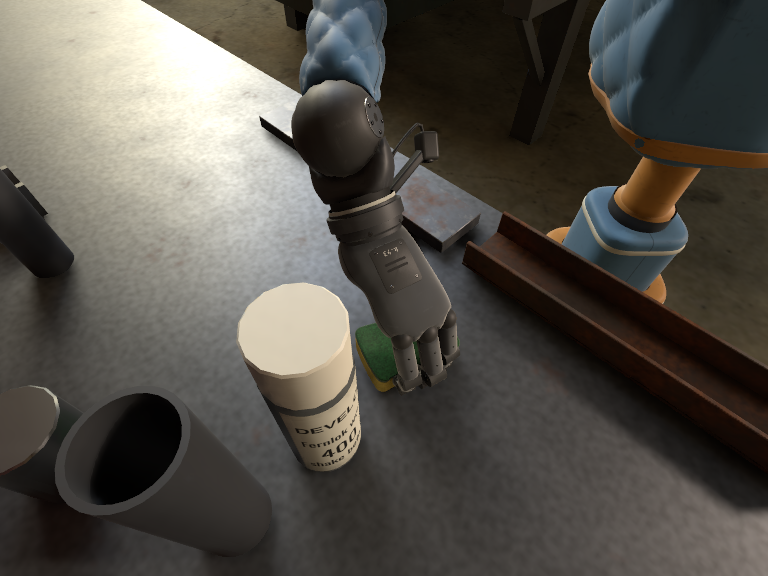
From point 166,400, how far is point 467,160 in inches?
92.79

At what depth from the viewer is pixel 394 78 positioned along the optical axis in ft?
9.554

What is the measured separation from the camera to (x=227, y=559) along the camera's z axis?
0.340 metres

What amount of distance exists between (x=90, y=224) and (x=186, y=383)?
29.9 centimetres

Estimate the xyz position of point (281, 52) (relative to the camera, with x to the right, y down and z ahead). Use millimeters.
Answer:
(-763, -1752, 3121)

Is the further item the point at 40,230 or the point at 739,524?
the point at 40,230

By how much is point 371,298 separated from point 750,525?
1.246 feet

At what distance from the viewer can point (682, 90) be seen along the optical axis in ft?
1.913

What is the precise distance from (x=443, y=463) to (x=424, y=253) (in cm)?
25.9

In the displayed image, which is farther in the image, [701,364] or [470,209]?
[470,209]

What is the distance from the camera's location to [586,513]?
1.195 feet

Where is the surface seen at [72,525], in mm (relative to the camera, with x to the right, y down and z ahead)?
(-262, 200, 353)

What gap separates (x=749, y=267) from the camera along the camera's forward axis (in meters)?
1.915

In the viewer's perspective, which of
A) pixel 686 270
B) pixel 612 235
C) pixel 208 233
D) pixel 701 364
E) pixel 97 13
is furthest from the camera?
pixel 686 270

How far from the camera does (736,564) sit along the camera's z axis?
34.3 centimetres

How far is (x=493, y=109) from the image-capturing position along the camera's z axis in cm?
269.0

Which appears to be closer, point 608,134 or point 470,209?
point 470,209

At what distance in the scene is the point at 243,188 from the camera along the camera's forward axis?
0.615 metres

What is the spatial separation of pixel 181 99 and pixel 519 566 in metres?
0.851

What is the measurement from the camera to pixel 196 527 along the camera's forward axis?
242 mm

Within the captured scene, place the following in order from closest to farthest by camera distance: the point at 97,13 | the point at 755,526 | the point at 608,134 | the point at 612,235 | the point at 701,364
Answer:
the point at 755,526, the point at 701,364, the point at 612,235, the point at 97,13, the point at 608,134

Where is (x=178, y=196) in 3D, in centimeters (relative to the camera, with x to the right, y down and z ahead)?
(-29.5, -13.1, 60.2)

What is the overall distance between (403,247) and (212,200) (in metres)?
0.370
